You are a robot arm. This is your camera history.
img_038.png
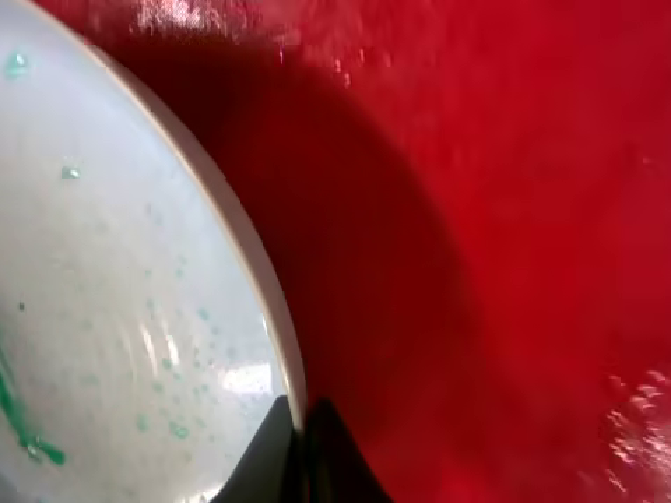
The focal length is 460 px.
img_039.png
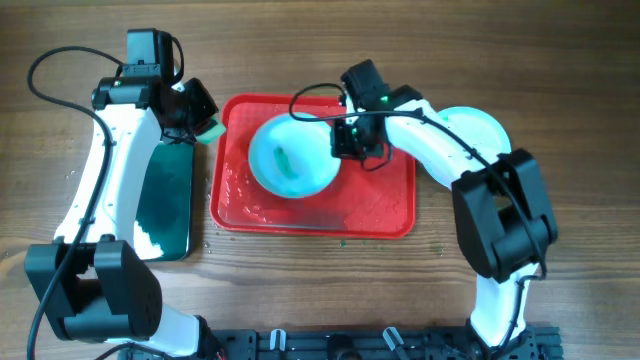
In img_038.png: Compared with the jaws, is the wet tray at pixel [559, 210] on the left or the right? Right
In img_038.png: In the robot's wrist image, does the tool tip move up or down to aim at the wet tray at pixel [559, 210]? Up
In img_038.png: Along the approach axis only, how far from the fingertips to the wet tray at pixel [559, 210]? Approx. 15 mm
